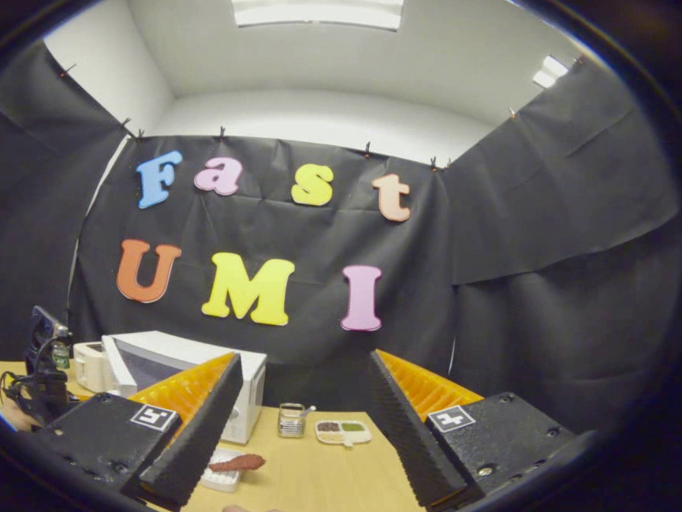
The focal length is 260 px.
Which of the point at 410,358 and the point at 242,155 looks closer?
the point at 410,358

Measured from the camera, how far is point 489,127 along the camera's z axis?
6.249 feet

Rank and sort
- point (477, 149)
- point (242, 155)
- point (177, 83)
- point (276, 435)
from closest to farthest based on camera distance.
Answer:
point (276, 435) < point (477, 149) < point (242, 155) < point (177, 83)

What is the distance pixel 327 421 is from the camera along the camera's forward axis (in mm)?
687

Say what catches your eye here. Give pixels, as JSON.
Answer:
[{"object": "wooden table", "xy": [311, 479]}]

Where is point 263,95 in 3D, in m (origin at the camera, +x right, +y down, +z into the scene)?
(-0.565, -1.496, 1.601)

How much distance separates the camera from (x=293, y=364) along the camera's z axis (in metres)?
0.892

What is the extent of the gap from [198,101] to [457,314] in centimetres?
251.2

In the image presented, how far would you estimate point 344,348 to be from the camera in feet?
3.108

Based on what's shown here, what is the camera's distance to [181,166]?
1.007 m

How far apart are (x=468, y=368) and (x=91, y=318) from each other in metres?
1.681

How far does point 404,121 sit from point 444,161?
25.20 inches

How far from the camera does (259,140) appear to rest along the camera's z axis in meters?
1.142

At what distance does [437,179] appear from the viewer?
1243 mm

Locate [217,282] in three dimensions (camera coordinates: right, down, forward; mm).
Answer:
(-502, 127, 938)

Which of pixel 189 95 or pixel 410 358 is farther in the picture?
pixel 189 95

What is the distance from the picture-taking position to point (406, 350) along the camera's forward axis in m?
0.967

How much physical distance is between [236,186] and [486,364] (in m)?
1.364
